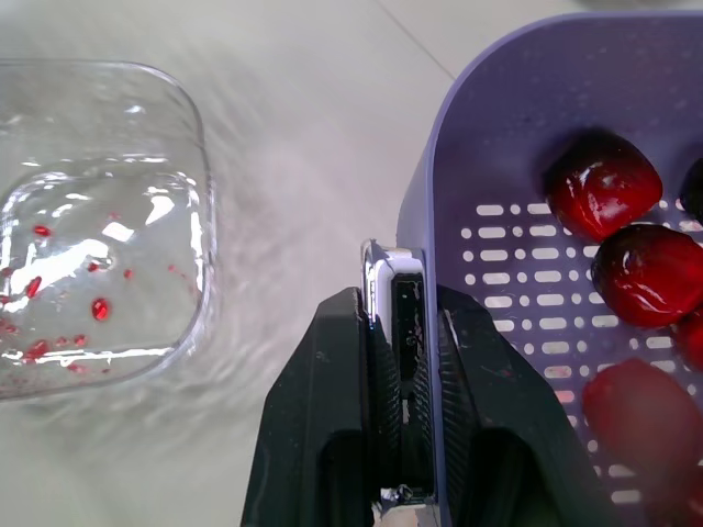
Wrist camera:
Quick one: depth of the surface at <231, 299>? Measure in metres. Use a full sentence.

From the look of it, the surface at <231, 299> is 0.250 m from the camera.

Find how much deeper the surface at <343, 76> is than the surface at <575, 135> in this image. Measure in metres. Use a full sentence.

The depth of the surface at <343, 76> minus the depth of the surface at <575, 135> comes out to 0.182 m.

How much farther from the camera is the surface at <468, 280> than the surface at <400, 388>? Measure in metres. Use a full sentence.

Subtracting the depth of the surface at <400, 388> from that of the surface at <468, 280> gives 0.059 m.

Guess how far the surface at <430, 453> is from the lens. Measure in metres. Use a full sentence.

The surface at <430, 453> has a depth from the camera of 0.069 m.

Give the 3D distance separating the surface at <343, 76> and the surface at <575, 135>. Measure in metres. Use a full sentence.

The 3D distance between the surface at <343, 76> and the surface at <575, 135> comes to 0.216 m.

